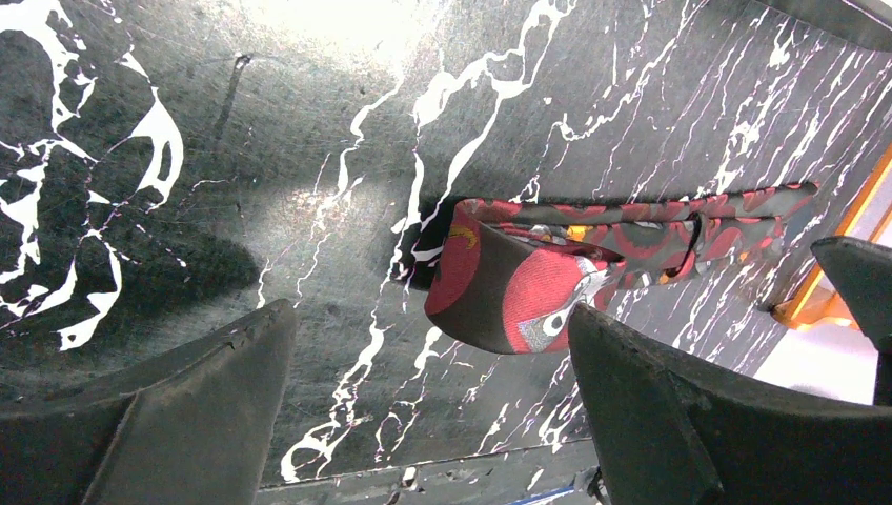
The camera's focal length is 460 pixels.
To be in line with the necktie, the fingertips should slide 3.8 centimetres to the right.
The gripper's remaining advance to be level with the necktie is 2.2 centimetres.
